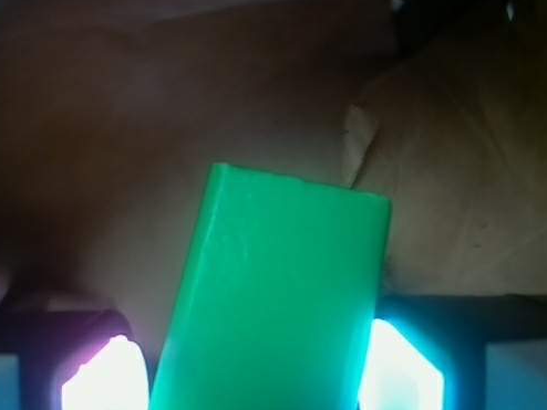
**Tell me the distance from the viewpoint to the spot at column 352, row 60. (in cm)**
Approximately 14 cm

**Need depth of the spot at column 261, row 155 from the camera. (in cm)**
Approximately 14 cm

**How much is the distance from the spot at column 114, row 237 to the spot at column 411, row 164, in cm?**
Approximately 11 cm

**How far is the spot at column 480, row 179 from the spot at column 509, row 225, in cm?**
Approximately 2 cm

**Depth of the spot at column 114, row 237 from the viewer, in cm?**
Approximately 13 cm

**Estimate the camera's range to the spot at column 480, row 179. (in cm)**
Approximately 13 cm

